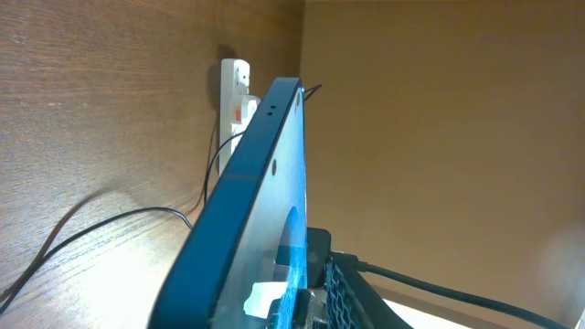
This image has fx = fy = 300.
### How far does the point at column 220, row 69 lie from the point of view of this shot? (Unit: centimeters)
47.9 centimeters.

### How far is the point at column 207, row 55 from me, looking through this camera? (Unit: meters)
0.441 meters.

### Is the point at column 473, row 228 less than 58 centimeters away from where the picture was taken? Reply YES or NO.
NO.

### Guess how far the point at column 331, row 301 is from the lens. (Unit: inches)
3.5 inches.

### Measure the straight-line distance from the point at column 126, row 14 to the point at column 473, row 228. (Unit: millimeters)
833 millimeters.

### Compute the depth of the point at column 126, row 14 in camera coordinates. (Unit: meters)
0.306 meters.

